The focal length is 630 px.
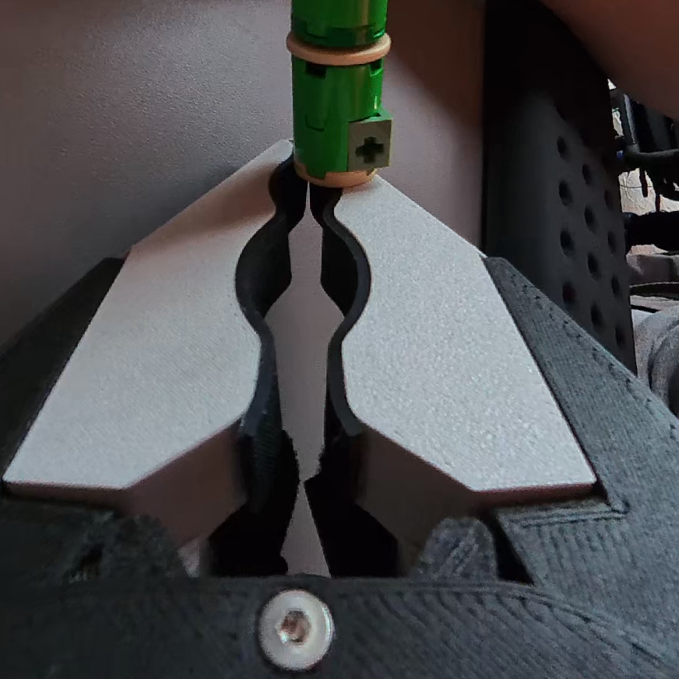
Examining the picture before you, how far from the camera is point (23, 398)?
0.250 feet

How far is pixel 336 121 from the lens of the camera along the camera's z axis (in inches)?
3.92

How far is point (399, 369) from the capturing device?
0.08 m

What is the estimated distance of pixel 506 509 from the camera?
70mm

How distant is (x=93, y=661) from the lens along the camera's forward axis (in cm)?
5.5

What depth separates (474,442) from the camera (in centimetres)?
7.4

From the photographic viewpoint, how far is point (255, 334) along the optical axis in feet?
0.28

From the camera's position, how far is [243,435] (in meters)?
0.07
